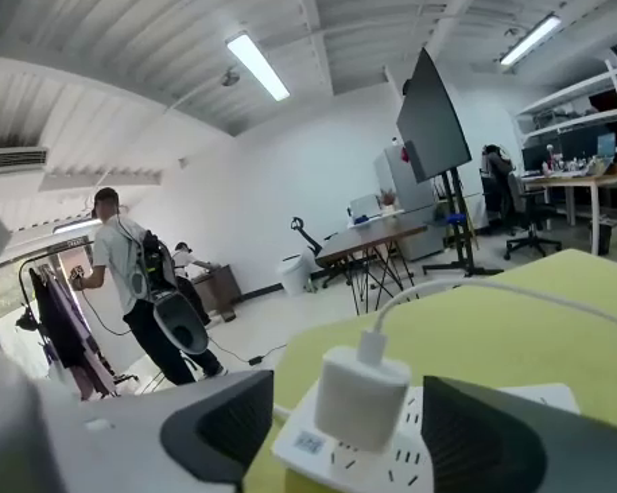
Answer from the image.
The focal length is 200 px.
- Find the depth of point 508,193. Round it. Spell it out.
- five feet
- Give me the direct distance from point 402,160 to point 280,326. Round it. Spell it out.
- eight feet
- What's the distance from my viewpoint to point 263,210? Round it. Spell it out.
- eleven feet
- What's the depth of point 280,326 in this frame? Round it. Spell it out.
- seven feet
- How far from the camera would you say point 216,105 is? Round it. Spell it out.
- eight feet
- How far is point 480,208 away from point 216,105? Round it. Spell it out.
- thirteen feet
